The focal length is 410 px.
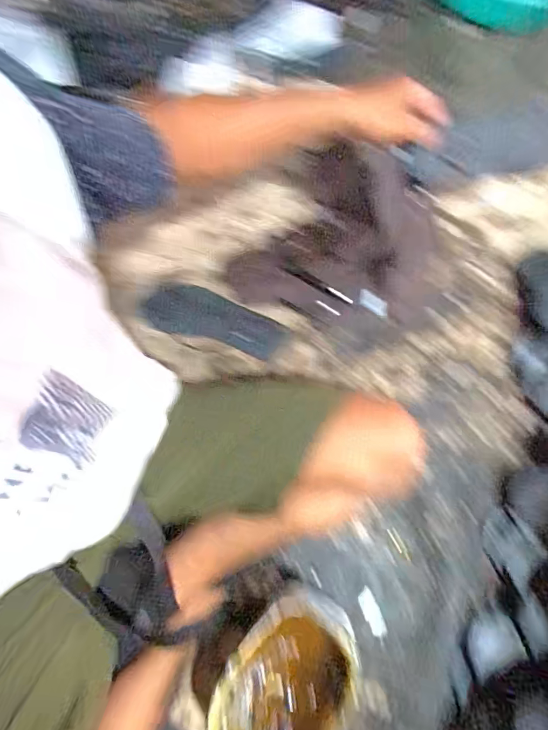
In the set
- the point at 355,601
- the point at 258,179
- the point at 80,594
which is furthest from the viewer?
the point at 258,179

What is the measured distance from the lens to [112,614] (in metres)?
0.46

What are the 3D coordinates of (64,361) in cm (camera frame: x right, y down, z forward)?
(-13.0, -0.2, 25.3)

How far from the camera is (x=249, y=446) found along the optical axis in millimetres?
516

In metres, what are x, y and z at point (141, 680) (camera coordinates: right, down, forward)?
(-0.149, 0.356, 0.460)

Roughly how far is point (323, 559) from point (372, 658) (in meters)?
0.13

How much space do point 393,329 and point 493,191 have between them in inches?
11.78

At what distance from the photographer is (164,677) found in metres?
0.47

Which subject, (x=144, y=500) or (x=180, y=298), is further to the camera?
(x=180, y=298)

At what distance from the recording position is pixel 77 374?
26.6 centimetres

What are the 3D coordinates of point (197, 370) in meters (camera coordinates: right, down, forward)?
(-0.127, 0.008, 0.672)

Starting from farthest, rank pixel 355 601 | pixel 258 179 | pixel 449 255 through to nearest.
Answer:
pixel 258 179
pixel 449 255
pixel 355 601

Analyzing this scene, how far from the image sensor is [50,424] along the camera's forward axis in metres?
0.25

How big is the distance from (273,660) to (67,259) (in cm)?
51.2

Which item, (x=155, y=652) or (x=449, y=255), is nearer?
(x=155, y=652)

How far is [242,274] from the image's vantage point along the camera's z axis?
2.304 ft

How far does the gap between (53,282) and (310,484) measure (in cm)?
34.0

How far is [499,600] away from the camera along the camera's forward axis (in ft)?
1.69

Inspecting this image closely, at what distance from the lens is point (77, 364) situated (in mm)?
266

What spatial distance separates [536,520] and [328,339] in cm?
37.3

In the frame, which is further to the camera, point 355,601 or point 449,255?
point 449,255

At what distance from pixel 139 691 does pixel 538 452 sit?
1.934 ft

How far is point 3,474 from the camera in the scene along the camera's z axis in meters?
0.23
